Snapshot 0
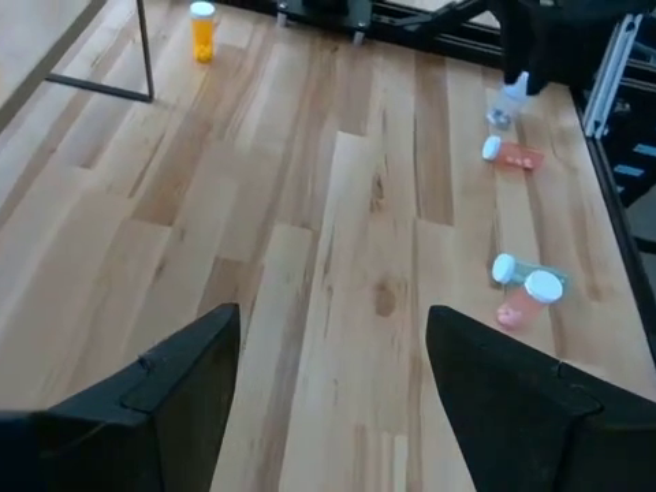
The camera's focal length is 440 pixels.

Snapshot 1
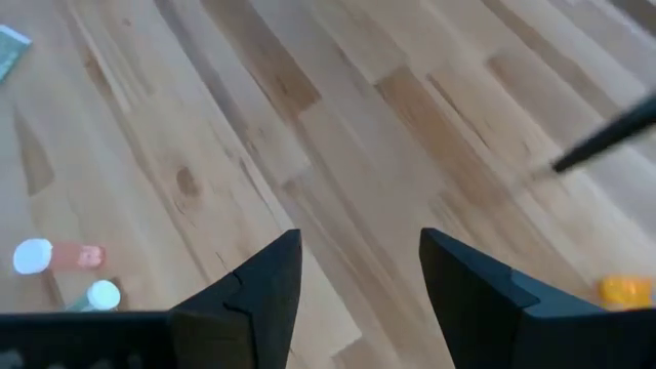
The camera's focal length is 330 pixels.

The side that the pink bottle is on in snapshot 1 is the left.
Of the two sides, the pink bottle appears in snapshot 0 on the right.
